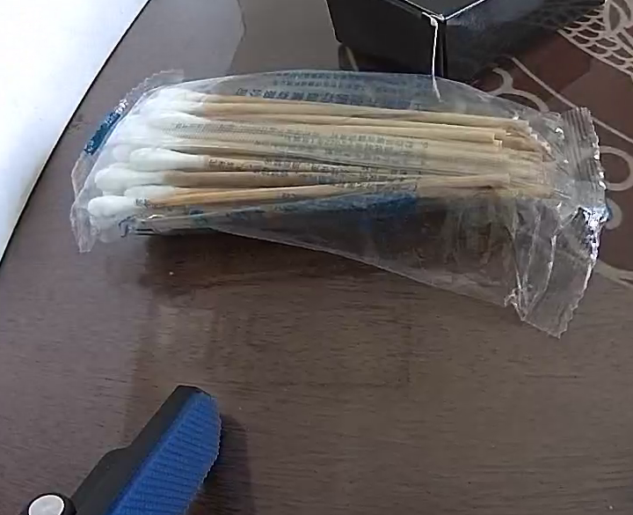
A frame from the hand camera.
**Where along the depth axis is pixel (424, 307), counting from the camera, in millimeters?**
It's roughly 129 millimeters from the lens.

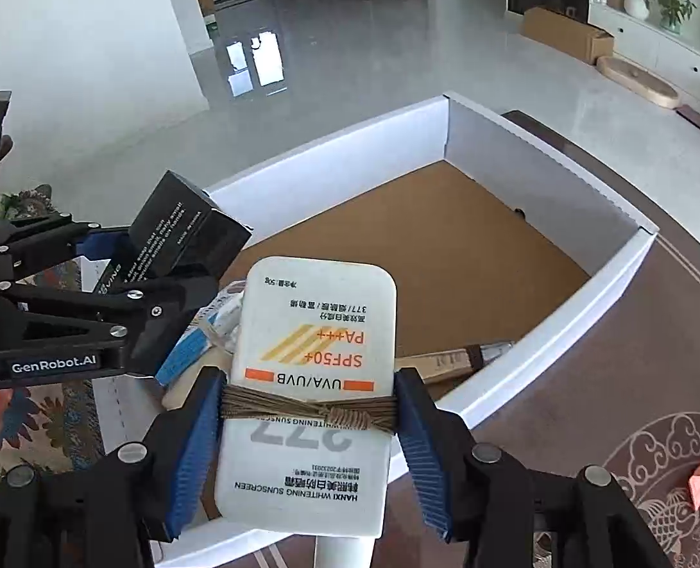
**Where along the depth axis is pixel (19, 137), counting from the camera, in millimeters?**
It's roughly 1333 millimeters from the lens.

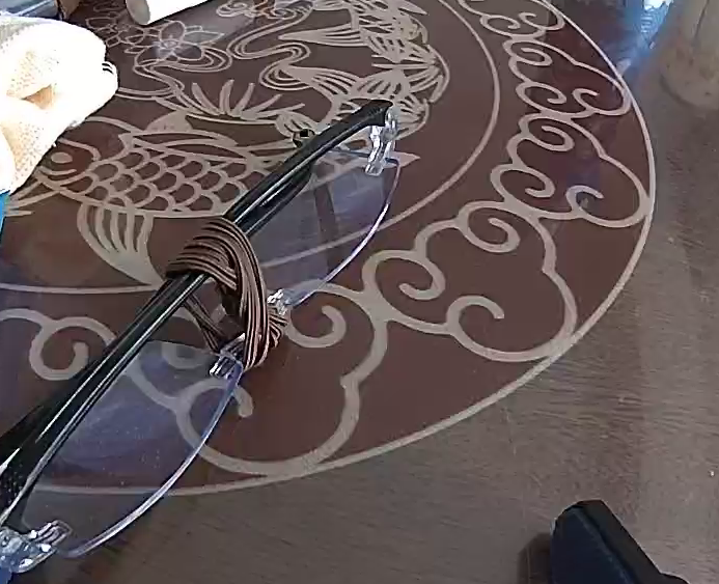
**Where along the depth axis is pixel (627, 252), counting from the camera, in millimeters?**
It's roughly 168 millimeters from the lens.

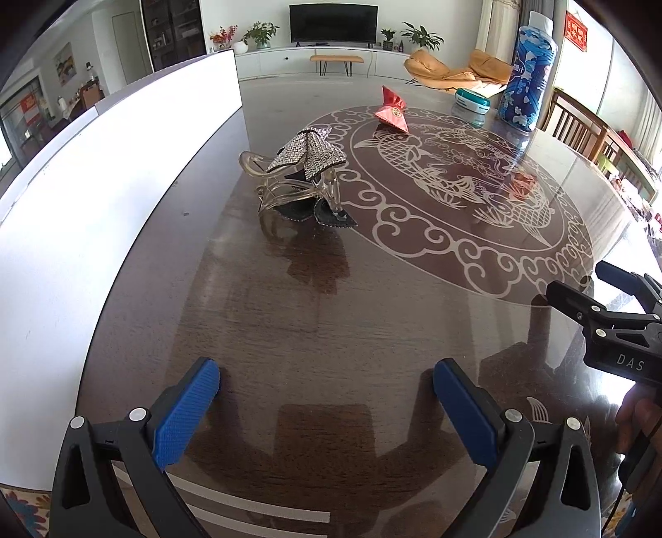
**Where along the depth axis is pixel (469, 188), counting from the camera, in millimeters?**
It's roughly 192 millimeters from the lens.

